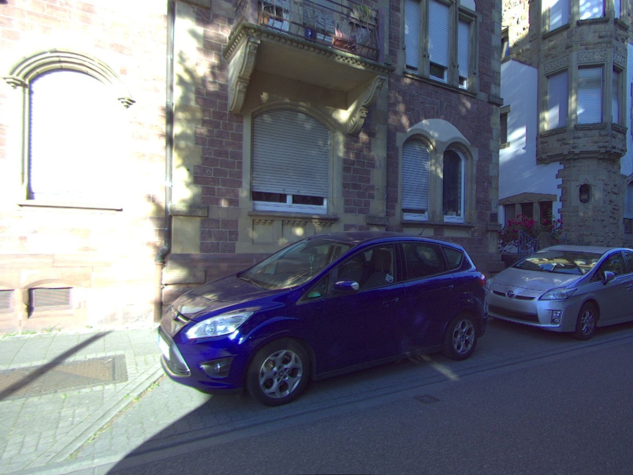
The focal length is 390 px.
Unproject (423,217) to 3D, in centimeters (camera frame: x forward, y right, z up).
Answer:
(979, 273, 49)

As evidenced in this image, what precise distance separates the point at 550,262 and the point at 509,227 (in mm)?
5451

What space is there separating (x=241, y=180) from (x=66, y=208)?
2.67 meters

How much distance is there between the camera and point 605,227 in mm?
13810

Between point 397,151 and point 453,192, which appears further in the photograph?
point 453,192

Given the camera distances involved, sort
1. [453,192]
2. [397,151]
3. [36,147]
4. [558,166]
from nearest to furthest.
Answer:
[36,147], [397,151], [453,192], [558,166]

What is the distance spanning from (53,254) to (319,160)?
4817mm

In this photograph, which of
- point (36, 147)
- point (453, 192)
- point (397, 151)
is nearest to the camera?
point (36, 147)

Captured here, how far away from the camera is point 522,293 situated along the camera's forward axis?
6253 millimetres

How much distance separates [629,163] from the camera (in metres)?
14.6

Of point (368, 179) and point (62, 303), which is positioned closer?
point (62, 303)

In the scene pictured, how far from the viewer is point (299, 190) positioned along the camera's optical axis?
25.7 ft

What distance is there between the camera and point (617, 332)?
6.53 metres

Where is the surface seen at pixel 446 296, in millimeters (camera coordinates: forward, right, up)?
(4833, 1639, -719)

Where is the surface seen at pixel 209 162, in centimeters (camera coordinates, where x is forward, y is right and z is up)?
(682, -182, 124)

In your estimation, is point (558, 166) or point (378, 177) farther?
point (558, 166)

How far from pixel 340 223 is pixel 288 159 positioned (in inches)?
64.3

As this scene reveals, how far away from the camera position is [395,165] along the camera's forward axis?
9055 millimetres

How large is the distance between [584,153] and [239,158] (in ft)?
42.3

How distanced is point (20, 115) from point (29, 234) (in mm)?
1682

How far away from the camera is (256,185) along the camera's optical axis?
746 centimetres

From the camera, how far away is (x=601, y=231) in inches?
539

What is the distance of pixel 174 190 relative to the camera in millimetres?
6579
